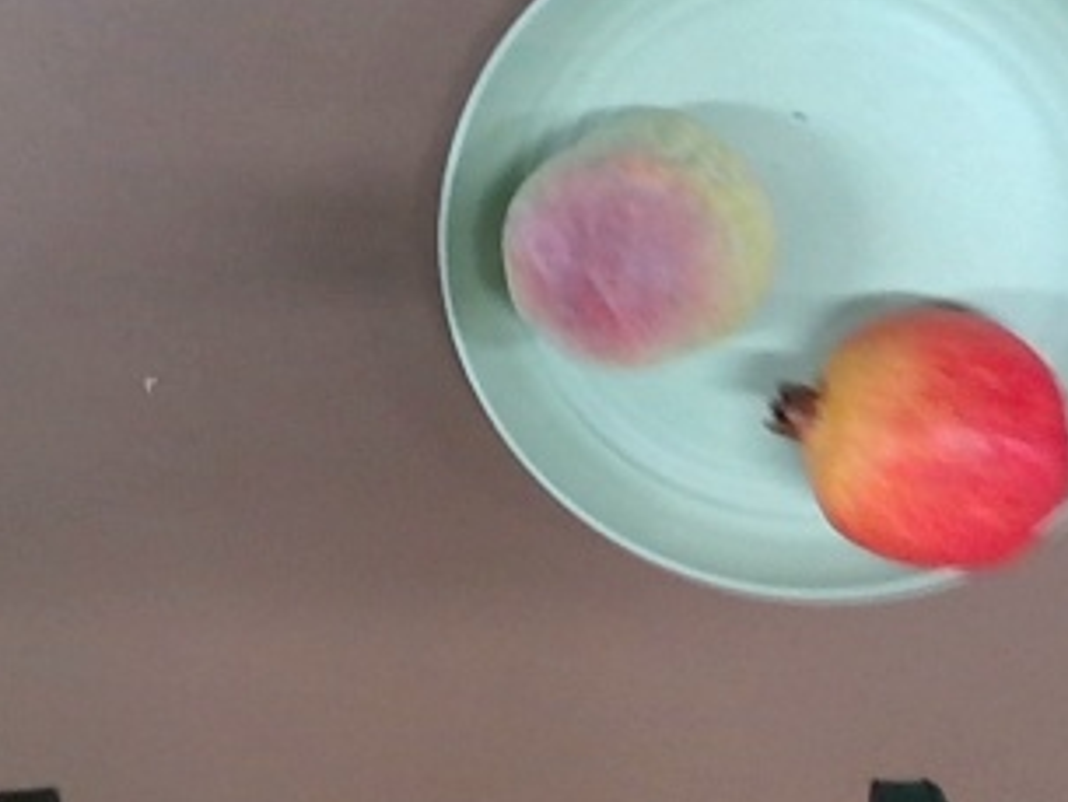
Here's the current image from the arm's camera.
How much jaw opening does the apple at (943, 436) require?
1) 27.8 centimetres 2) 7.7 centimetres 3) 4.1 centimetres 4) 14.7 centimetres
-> 2
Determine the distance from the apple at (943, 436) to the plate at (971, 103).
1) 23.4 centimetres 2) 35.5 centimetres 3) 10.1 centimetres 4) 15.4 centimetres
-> 3
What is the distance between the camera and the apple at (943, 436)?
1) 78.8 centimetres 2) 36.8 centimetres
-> 2
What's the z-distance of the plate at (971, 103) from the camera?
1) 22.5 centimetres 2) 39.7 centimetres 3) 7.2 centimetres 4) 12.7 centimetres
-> 2
